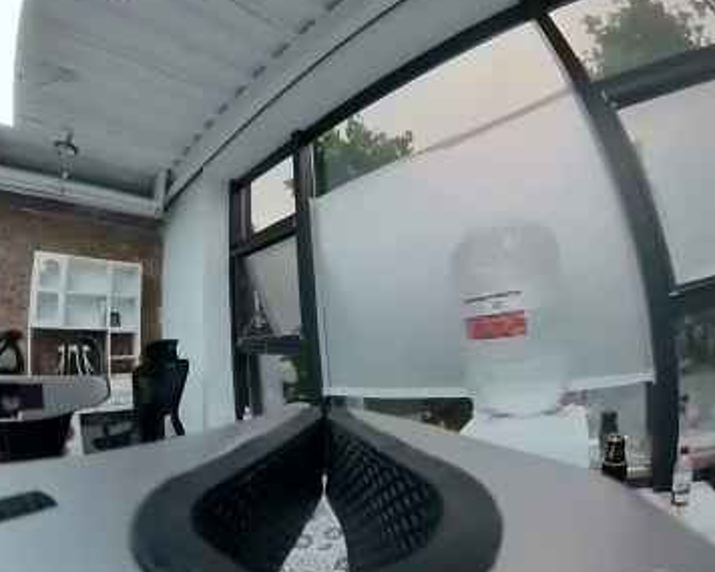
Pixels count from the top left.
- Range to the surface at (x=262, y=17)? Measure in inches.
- 48.8 inches
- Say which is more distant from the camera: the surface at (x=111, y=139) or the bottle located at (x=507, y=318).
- The surface at (x=111, y=139)
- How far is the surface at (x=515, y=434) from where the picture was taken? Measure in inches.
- 23.9 inches
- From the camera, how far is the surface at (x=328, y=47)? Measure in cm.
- 134.9 centimeters
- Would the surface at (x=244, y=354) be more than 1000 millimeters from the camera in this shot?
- Yes
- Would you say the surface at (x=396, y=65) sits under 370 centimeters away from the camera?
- Yes
